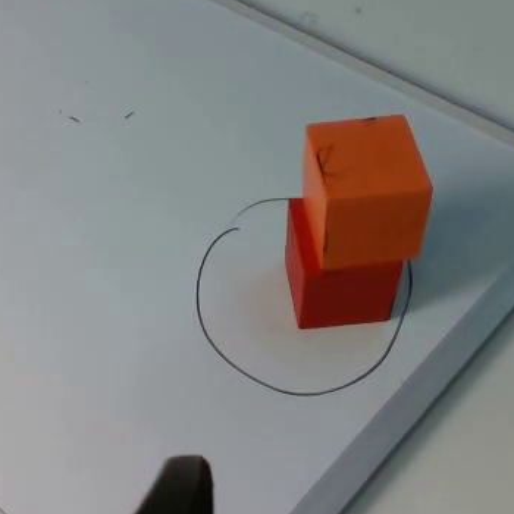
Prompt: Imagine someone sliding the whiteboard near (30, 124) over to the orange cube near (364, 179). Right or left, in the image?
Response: Right

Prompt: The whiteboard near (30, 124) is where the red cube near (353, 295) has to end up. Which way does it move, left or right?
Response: Left

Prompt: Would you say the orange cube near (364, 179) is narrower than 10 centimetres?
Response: Yes

